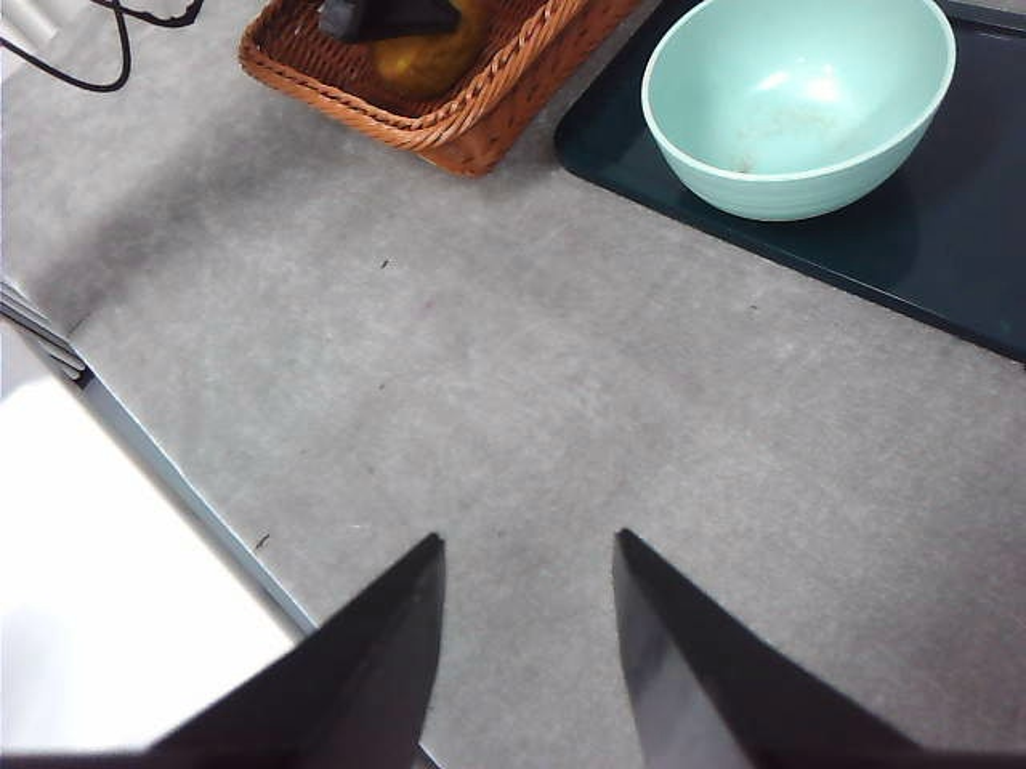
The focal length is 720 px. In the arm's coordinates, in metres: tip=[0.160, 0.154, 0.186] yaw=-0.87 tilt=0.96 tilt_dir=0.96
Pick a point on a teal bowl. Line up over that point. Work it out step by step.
Teal bowl: pixel (786, 104)
Going straight down, the gripper lands at: (684, 697)
Offset right in the picture: about 0.080 m
Offset up in the picture: about 0.259 m
Picture right, in the arm's axes = (cos(yaw), sin(yaw)) = (cos(-0.87), sin(-0.87)) = (0.645, -0.764)
Picture up, in the arm's axes = (-sin(yaw), cos(yaw)) = (0.764, 0.645)
Move = offset right * picture right + offset up * picture up = 0.080 * (0.645, -0.764) + 0.259 * (0.764, 0.645) = (0.249, 0.106) m
New position = tip + move = (0.160, 0.154) + (0.249, 0.106) = (0.409, 0.260) m
Length of the move = sqrt(0.249^2 + 0.106^2) = 0.271 m
Lined up before the move (within 0.02 m)? 0.271 >= 0.02, so no
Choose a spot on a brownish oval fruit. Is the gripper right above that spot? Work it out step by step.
Brownish oval fruit: pixel (419, 64)
Going straight down, the gripper lands at: (684, 697)
Offset right in the picture: about -0.103 m
Offset up in the picture: about 0.324 m
Picture right, in the arm's axes = (cos(yaw), sin(yaw)) = (cos(-0.87), sin(-0.87)) = (0.645, -0.764)
Picture up, in the arm's axes = (-sin(yaw), cos(yaw)) = (0.764, 0.645)
Move = offset right * picture right + offset up * picture up = -0.103 * (0.645, -0.764) + 0.324 * (0.764, 0.645) = (0.181, 0.288) m
New position = tip + move = (0.160, 0.154) + (0.181, 0.288) = (0.341, 0.442) m
Length of the move = sqrt(0.181^2 + 0.288^2) = 0.340 m
Lined up (within 0.02 m)? 0.340 >= 0.02, so no
